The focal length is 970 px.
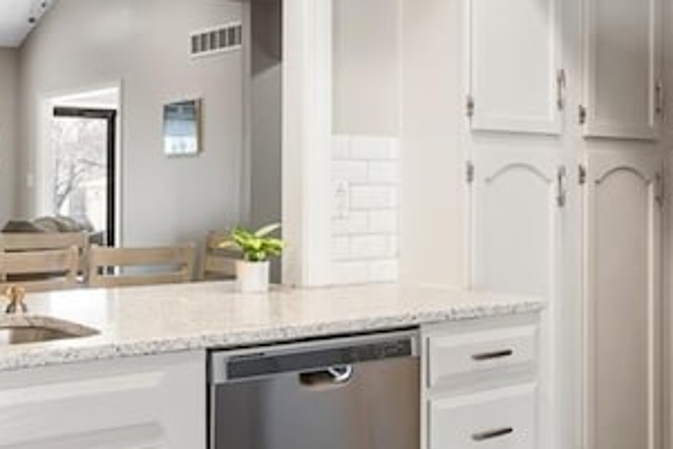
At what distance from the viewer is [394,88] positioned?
3178 millimetres

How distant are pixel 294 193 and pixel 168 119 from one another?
375cm

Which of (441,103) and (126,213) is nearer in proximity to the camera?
(441,103)

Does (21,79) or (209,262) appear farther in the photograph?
(21,79)

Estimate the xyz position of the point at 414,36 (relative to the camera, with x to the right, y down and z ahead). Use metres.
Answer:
(0.25, -0.61, 3.12)

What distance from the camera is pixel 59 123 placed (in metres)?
9.32

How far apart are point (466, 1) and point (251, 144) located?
9.48 ft

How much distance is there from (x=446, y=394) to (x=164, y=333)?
0.81 meters

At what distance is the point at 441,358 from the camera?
2.51 m

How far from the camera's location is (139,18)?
7139 mm

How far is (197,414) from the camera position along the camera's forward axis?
211 cm

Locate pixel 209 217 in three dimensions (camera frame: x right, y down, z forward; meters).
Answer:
(-0.81, -0.04, 6.17)

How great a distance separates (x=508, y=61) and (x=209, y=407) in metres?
1.55

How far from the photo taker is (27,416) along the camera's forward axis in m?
1.88

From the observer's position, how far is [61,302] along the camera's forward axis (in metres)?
2.71

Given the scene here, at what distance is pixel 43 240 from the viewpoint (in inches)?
203

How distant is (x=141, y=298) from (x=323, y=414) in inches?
31.0

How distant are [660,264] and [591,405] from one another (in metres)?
0.61

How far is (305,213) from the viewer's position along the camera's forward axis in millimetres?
3012

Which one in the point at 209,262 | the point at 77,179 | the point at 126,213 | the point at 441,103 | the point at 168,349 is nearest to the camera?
the point at 168,349

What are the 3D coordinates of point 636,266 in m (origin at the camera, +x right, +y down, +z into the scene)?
(1.06, 0.15, 3.45)

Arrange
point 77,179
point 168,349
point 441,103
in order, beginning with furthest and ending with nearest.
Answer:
1. point 77,179
2. point 441,103
3. point 168,349
